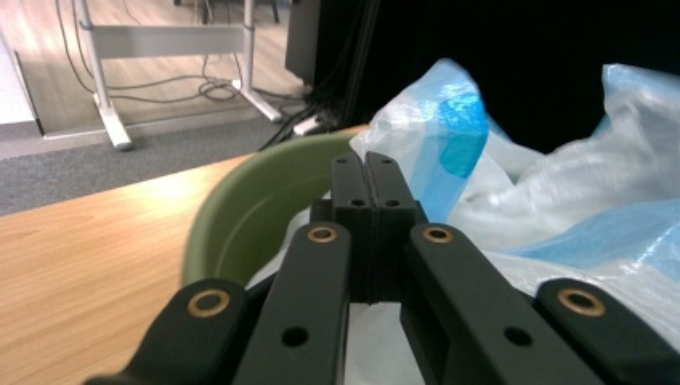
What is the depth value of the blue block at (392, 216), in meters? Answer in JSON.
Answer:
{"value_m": null}
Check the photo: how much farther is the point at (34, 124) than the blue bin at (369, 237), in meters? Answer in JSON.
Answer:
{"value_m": null}
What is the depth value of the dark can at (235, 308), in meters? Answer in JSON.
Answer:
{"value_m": null}
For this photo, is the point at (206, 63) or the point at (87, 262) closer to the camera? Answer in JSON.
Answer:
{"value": "point at (87, 262)"}
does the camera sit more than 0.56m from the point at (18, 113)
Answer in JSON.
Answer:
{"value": true}
